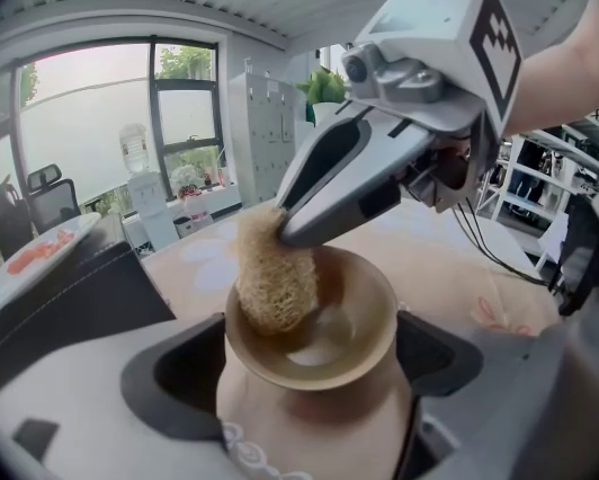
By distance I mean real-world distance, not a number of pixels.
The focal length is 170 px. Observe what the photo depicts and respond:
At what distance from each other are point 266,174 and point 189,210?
1.113 metres

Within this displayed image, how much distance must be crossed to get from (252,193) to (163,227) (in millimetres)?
1195

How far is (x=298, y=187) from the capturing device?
0.121m

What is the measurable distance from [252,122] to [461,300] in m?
2.428

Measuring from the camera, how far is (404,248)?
0.231 metres

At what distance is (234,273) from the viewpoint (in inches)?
8.08

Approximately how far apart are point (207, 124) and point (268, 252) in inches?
113.65

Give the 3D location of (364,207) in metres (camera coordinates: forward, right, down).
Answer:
(0.096, 0.039, -0.019)

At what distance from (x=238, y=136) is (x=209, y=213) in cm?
108.5

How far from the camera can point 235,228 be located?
30.8 cm

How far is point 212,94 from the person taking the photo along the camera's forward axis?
1856mm

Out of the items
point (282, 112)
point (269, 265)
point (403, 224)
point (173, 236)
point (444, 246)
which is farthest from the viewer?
point (282, 112)

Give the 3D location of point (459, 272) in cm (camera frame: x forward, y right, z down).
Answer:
(17.4, 21.7, 4.7)

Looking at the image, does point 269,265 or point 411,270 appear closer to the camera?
point 269,265

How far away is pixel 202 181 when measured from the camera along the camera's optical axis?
7.131 feet

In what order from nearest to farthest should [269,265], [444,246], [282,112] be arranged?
1. [269,265]
2. [444,246]
3. [282,112]

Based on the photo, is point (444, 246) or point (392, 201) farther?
point (444, 246)

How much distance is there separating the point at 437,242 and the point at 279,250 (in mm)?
273

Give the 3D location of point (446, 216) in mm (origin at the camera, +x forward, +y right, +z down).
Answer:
(321, 350, -52)

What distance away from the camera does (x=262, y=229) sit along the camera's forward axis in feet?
0.370

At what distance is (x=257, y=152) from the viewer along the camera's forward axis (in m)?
2.059

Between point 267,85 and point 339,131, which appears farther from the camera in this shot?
point 267,85

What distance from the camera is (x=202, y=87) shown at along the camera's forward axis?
1.706 meters
